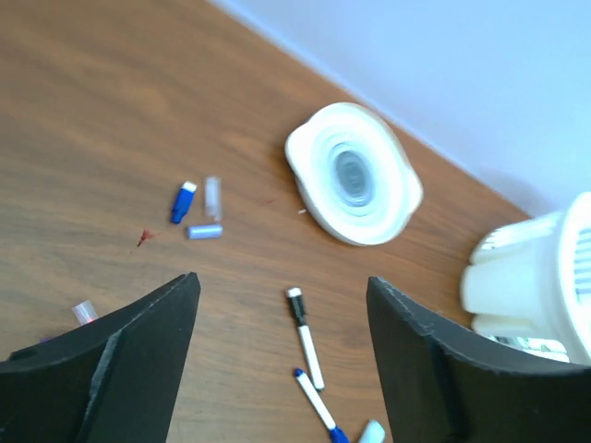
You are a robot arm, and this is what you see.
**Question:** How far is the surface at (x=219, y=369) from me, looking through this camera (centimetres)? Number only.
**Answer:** 32.9

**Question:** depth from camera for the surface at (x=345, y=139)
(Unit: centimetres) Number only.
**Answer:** 47.6

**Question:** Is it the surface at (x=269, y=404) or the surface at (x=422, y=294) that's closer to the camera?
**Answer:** surface at (x=269, y=404)

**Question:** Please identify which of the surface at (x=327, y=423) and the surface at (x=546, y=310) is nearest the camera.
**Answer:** surface at (x=327, y=423)

